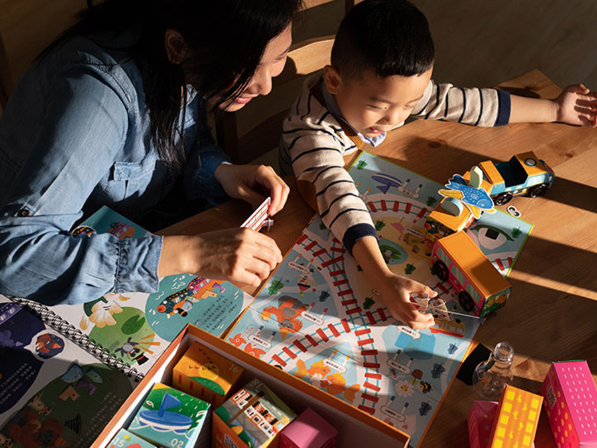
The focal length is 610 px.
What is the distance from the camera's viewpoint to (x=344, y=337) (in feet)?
3.32

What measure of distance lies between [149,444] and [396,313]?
1.54 ft

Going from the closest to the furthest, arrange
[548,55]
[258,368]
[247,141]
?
[258,368], [247,141], [548,55]

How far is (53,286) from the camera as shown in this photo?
96 centimetres

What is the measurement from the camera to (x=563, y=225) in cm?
120

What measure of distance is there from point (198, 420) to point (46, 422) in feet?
0.88

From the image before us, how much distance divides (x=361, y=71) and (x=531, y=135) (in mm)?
455

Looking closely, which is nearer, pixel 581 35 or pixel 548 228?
pixel 548 228

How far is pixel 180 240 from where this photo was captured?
1.00 metres

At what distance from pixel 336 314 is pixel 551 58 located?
226cm

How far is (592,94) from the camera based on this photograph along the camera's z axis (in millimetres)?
1400

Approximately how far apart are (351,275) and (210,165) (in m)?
0.41

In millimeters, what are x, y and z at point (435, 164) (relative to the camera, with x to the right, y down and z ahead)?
(292, -127, 1299)

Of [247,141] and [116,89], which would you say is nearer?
[116,89]

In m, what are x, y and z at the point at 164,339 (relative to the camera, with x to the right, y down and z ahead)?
(-0.22, 0.19, 0.99)

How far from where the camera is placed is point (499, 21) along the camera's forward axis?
291 cm

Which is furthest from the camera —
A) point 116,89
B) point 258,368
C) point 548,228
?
point 548,228

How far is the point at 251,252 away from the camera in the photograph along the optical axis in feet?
3.29

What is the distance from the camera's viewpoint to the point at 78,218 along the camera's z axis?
1.02 metres

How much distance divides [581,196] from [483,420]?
0.60 meters

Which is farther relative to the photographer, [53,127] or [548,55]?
[548,55]

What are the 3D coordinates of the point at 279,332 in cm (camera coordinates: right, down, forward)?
(-3, 18, 101)

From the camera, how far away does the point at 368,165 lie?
4.22 feet
